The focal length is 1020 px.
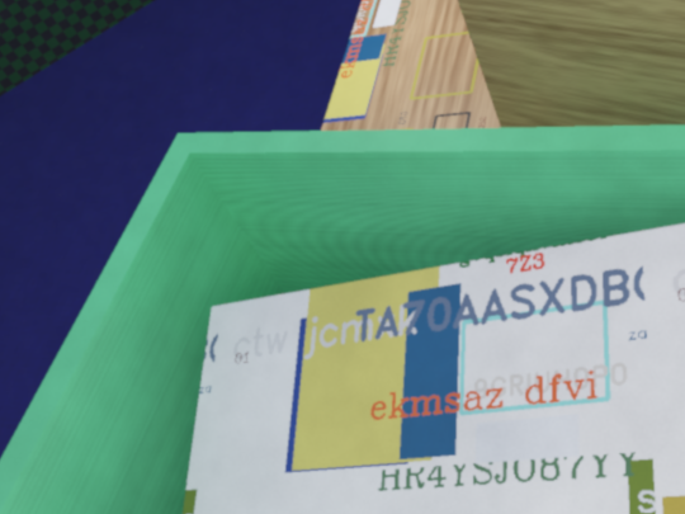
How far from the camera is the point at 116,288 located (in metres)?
0.462

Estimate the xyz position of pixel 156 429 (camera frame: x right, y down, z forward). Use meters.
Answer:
(-0.089, 0.082, 0.490)

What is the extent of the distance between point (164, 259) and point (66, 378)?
3.13 inches

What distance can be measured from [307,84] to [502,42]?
1785 mm

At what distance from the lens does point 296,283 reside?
57.6cm

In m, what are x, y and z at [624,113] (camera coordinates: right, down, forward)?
(0.174, -0.089, 0.621)

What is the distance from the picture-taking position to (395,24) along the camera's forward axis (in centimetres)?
88.0

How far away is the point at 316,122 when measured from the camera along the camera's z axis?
229.2 cm

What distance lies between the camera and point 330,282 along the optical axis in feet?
1.847

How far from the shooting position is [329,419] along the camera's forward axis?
1.370 feet

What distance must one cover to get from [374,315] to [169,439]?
5.44 inches

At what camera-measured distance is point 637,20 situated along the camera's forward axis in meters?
0.554

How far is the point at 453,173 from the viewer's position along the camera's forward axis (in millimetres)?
451

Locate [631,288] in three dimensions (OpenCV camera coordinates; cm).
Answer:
(10.5, 1.2, 36.7)

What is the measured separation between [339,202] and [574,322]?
6.29 inches

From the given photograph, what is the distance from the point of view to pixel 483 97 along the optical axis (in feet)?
2.568
